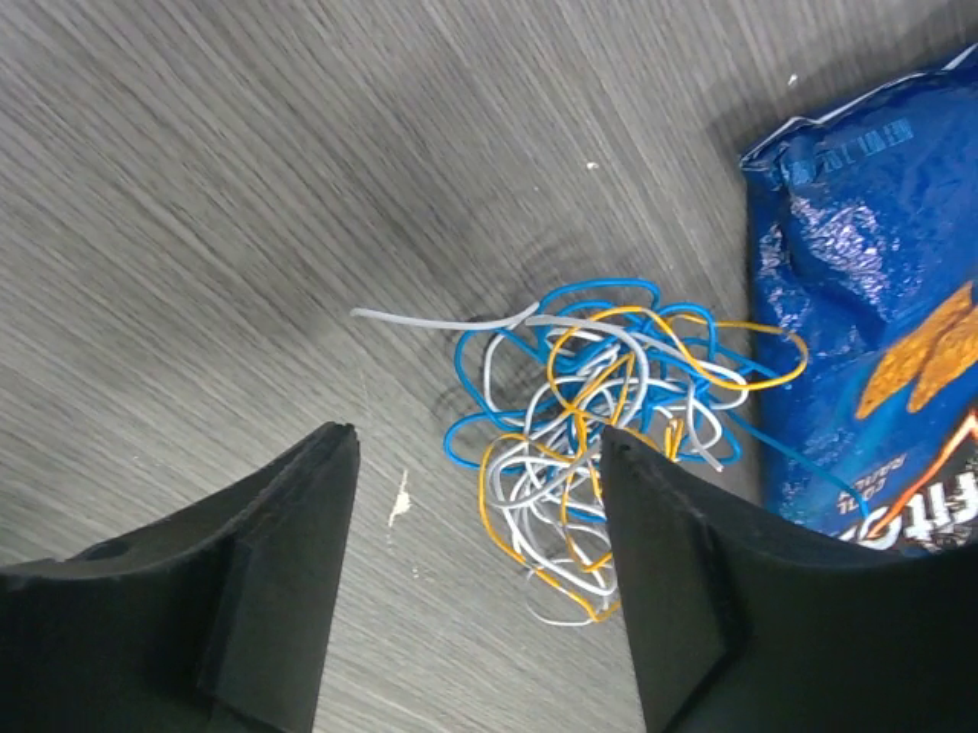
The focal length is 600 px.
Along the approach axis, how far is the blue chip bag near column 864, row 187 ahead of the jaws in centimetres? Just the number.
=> 7.1
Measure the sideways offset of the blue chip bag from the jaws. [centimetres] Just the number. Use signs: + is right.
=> 11.4
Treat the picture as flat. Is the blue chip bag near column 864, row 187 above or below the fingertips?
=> above
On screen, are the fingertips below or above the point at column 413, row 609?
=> above
